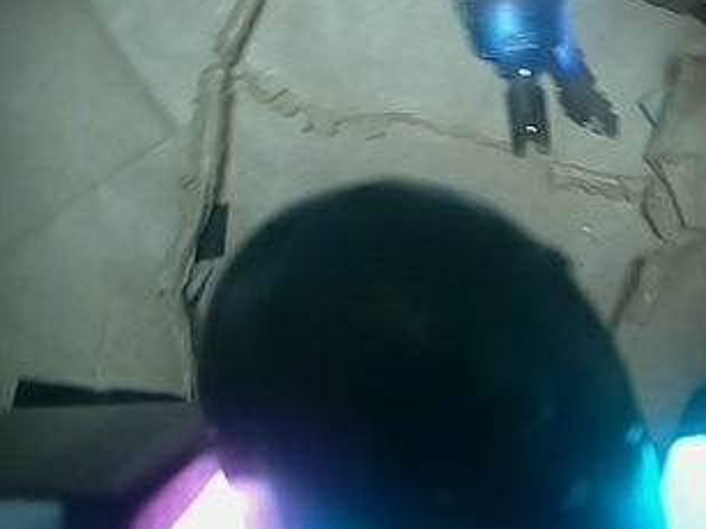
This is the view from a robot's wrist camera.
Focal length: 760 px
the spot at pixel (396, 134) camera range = 177 mm.
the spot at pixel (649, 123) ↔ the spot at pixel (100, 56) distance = 129 mm.
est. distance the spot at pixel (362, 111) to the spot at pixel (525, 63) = 40 mm.
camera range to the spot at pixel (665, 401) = 186 mm.
